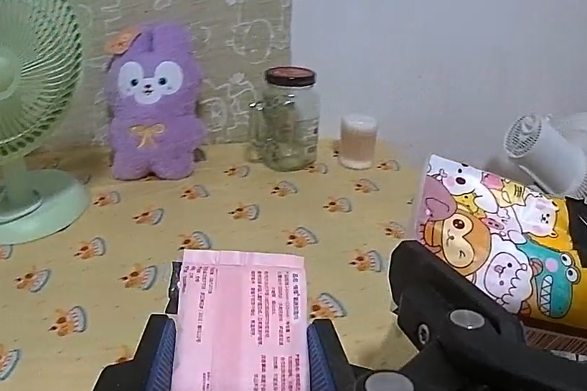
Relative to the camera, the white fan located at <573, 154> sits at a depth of 63 centimeters.
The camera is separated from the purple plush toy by 59 centimeters.
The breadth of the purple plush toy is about 12 centimeters.
